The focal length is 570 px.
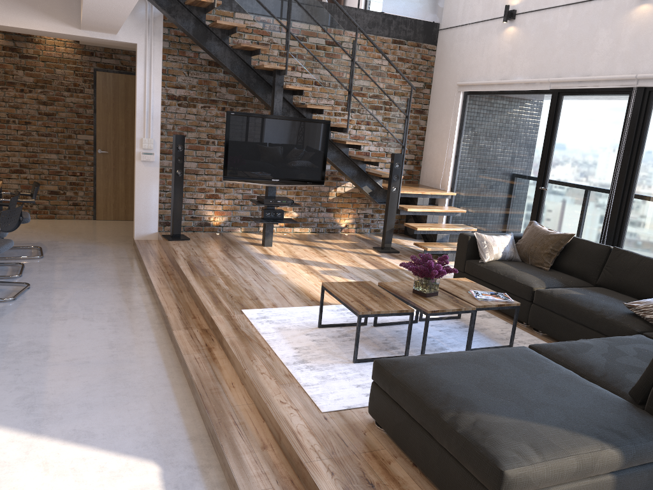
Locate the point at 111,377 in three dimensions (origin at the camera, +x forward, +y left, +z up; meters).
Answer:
(3.59, 1.36, -0.78)

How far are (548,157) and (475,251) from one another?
5.17ft

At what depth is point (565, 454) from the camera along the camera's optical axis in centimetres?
216

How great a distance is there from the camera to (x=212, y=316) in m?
4.25

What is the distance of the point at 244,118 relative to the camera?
607 centimetres

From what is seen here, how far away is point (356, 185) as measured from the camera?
7343mm

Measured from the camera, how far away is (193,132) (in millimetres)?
6823

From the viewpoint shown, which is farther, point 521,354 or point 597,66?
point 597,66

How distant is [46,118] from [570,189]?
265 inches

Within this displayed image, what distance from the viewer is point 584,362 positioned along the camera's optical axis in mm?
3036

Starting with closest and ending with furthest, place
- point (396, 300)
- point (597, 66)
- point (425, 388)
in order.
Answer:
1. point (425, 388)
2. point (396, 300)
3. point (597, 66)

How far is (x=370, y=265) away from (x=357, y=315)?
2692 mm

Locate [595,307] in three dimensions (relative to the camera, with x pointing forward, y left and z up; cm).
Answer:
(409, -195, -39)

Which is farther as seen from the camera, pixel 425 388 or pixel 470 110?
pixel 470 110

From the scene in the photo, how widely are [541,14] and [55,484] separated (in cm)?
615

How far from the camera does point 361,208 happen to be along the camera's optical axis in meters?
7.98

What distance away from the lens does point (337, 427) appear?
2.85 meters

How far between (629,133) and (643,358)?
281 centimetres

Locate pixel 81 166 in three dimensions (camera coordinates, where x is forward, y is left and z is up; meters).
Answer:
(8.04, 3.48, 1.23)

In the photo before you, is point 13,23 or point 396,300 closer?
point 396,300

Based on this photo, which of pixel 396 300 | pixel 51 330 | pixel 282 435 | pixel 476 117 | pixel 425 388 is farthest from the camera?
pixel 476 117

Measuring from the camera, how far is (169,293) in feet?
16.4

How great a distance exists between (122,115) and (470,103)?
483cm
